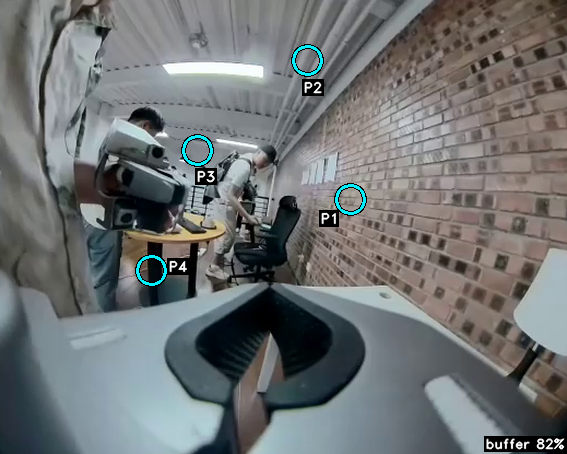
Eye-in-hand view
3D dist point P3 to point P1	4.52 m
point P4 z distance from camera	1.05 m
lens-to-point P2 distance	1.43 m
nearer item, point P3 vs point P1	point P1
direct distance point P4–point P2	2.76 m
